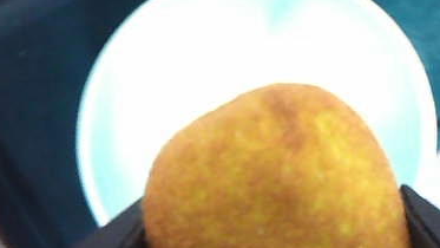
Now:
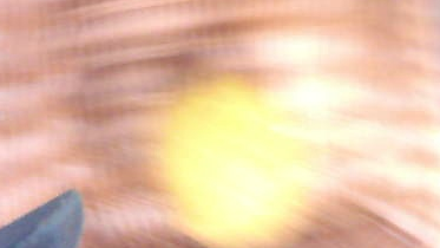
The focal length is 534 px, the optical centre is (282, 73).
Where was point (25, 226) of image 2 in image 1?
on the gripper
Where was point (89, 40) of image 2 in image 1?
out of view
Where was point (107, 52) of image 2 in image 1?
out of view
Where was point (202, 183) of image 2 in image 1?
out of view
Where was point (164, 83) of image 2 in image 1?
out of view
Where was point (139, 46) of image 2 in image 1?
out of view
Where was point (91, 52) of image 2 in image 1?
out of view
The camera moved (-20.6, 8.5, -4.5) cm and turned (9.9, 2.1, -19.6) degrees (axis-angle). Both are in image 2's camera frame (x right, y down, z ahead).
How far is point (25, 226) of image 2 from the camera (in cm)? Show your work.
In image 1: it moves with the camera, so can't triangulate
Estimated depth: about 10.3 cm
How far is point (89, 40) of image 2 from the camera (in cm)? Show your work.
In image 1: out of view, so can't triangulate
Estimated depth: about 23.7 cm
